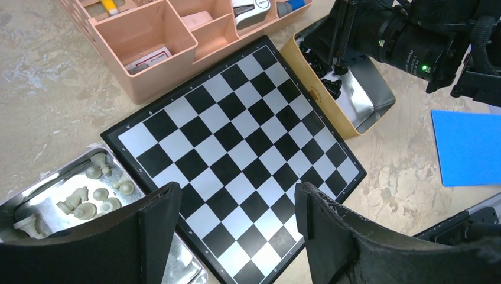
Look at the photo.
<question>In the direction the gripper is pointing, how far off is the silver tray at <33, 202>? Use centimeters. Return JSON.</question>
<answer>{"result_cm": 5.4}</answer>
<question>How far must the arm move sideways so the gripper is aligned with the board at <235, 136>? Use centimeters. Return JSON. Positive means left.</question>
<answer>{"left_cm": 1.8}</answer>
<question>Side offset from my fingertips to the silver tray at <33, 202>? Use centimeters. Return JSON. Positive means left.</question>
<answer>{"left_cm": 22.7}</answer>
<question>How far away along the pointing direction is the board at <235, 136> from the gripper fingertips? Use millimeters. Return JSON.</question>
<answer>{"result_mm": 165}</answer>
